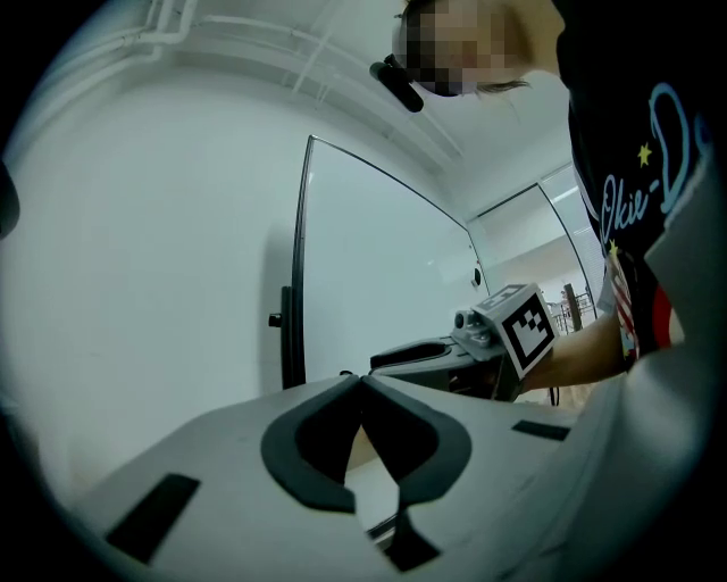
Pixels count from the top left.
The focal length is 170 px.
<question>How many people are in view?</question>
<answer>Just one</answer>
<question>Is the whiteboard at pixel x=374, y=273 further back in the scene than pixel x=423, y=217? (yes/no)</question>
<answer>no</answer>
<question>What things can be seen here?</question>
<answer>A person in a black printed shirt, a whiteboard, grippers with dark jaws, a black-and-white square marker, a white wall and ceiling pipes.</answer>
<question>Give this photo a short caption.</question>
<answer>Person holding a gripper near a whiteboard</answer>
